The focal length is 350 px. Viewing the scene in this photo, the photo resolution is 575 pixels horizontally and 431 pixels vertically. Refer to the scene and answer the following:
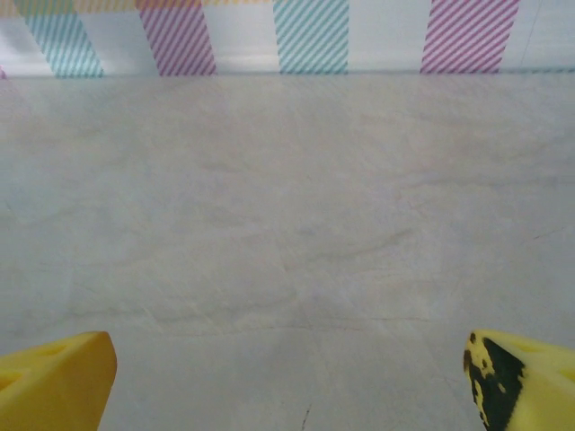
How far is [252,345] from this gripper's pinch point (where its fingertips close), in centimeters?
12.5

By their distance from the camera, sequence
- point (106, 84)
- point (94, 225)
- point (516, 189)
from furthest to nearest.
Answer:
point (106, 84), point (94, 225), point (516, 189)

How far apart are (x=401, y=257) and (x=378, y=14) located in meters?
0.301

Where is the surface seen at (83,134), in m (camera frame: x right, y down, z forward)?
(-0.228, -0.094, 0.398)

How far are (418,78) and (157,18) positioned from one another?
1.082ft

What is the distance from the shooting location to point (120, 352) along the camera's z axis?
21.4cm

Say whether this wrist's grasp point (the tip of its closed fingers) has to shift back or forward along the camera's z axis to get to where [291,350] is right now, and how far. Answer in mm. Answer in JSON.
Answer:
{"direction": "forward", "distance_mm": 112}

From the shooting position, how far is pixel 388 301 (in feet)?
0.721

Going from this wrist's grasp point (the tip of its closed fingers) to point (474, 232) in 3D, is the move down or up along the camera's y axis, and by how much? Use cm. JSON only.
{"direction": "up", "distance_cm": 2.4}

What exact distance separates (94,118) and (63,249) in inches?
8.22

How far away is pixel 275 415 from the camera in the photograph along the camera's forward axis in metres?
0.182

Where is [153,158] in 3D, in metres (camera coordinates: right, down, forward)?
(-0.130, -0.058, 0.351)

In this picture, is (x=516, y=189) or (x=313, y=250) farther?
(x=516, y=189)

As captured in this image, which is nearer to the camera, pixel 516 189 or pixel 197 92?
pixel 516 189

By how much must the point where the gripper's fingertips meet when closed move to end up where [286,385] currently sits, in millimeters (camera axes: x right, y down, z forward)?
(0, 57, 99)

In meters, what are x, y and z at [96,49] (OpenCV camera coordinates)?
(-0.261, -0.233, 0.488)

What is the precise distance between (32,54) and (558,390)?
0.668 meters

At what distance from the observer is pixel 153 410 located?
0.623ft

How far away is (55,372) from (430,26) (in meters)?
0.459

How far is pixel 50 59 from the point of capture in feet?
1.680

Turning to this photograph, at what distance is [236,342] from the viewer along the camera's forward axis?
21.1 cm

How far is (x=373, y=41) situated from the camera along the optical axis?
41.7 cm

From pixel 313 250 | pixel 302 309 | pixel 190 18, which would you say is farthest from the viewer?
pixel 190 18

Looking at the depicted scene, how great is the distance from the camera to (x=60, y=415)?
0.074 meters

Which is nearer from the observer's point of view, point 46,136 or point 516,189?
point 516,189

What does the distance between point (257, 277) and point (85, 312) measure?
11.8 centimetres

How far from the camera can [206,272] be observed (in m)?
0.249
